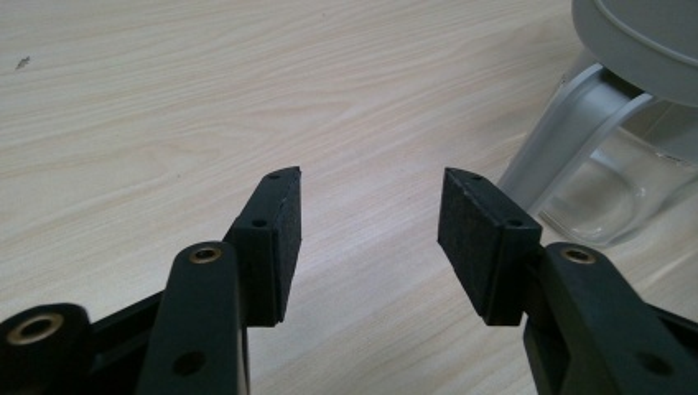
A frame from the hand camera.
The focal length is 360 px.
For the log: distance between point (144, 106) and point (511, 107) in cm? Reply in plain English. -> Roughly 25.7 centimetres in a straight line.
Looking at this photo, what's the depth of point (656, 139) in cm? Reply in plain English. -> Close to 13.7 centimetres.
Pick the nearer of point (109, 89) and point (539, 60). Reply in plain English. -> Looks like point (109, 89).
Which one is closer to the lens, point (181, 288) or point (511, 107), in this image? Reply in plain English. -> Point (181, 288) is in front.
What's the distance to point (53, 326) from the camera position in cm? Reply in plain English. -> I'd estimate 6.0 centimetres.
From this vantage point, how far off is point (144, 106) in cm? Reply in plain English. -> Roughly 23.4 centimetres from the viewpoint.
So how far is point (109, 89) from point (181, 288) in cm? Reply in plain English. -> Looks like 24.0 centimetres.
